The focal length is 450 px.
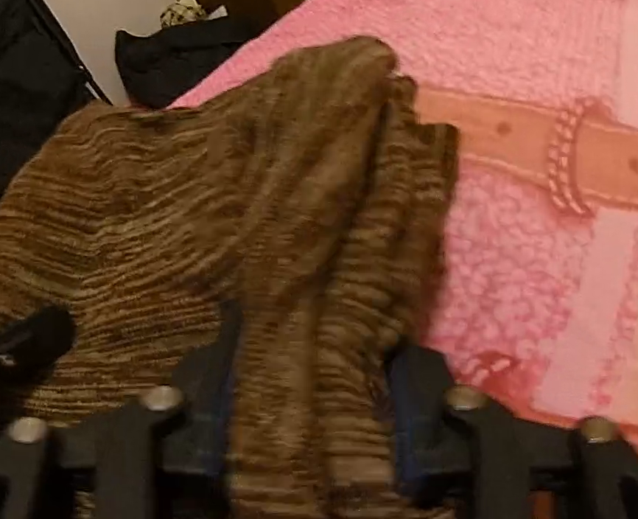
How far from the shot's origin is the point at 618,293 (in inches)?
3.72

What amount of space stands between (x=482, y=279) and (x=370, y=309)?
30 mm

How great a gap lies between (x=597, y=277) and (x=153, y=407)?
0.345ft

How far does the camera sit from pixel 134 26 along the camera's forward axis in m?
1.400

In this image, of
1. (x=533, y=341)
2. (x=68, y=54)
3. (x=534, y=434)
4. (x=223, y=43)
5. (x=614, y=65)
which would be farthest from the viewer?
(x=223, y=43)

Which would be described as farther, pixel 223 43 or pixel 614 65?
pixel 223 43

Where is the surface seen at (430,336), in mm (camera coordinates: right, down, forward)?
(28, 20, 109)

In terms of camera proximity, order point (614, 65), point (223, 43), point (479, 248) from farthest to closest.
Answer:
point (223, 43), point (614, 65), point (479, 248)

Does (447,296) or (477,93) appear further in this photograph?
(477,93)

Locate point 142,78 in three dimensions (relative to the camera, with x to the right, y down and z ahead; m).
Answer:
(-0.564, -0.563, 1.276)

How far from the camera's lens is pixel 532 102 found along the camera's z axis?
5.62 inches

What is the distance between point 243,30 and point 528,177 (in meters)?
1.437

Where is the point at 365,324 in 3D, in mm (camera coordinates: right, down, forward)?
(11, 16, 108)

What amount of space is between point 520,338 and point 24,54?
143.1cm

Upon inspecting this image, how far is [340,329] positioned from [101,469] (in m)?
0.064

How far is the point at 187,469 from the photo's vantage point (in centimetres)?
6.7

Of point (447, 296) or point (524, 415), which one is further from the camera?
point (447, 296)

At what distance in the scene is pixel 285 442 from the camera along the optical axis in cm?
8.8

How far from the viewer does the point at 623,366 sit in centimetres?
8.4

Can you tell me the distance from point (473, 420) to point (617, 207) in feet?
0.256

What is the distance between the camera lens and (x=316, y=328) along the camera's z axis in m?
0.107

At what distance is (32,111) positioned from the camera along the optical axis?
3.498ft

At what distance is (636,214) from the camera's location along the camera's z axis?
0.340 ft
